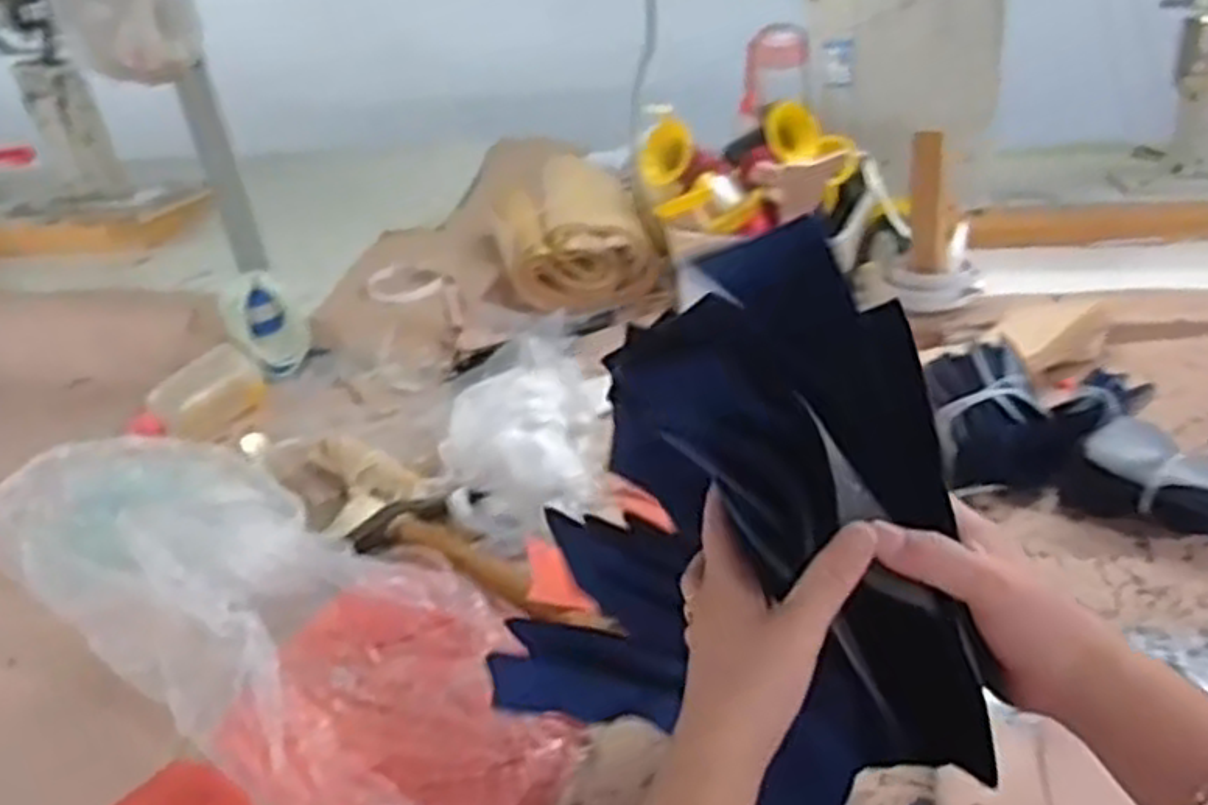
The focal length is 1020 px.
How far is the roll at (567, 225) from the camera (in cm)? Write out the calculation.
Opposite edges: (494, 251), (663, 251)
Actual size ≈ 18.4 cm
Size in pixels = 663 - 494 = 169 px
Depth = focal length * actual size / size in pixels = 1020 * 18.4 / 169 = 111.1 cm
